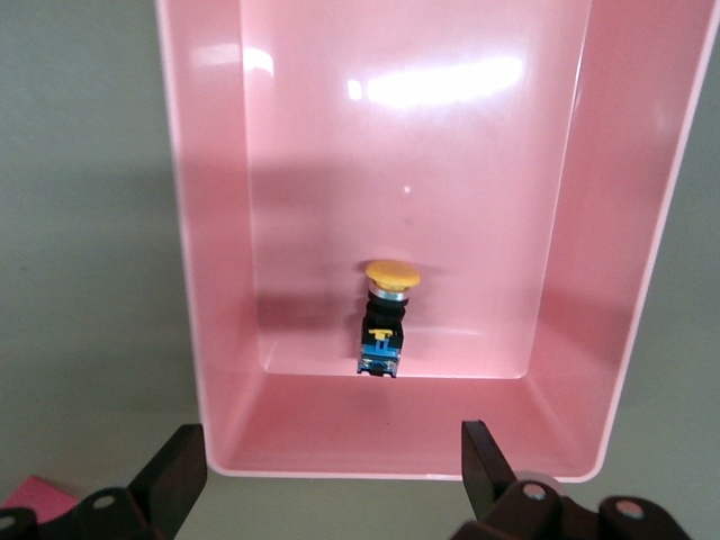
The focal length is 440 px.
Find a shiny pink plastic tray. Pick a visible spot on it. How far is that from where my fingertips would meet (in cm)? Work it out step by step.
Where the fingertips would meet: at (333, 430), depth ≈ 16.4 cm
Shiny pink plastic tray: at (488, 143), depth ≈ 29.3 cm
Forward = object depth − fingertip depth = 29.3 − 16.4 = 12.9 cm
Right of the fingertips ≈ 9.6 cm
Down from the fingertips ≈ -14.6 cm
Straight-line distance = √(forward² + right² + down²) = √(12.9² + 9.6² + (-14.6)²) = 21.7 cm
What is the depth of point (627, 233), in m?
0.239
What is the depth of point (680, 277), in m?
0.329
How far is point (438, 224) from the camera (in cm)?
31.3
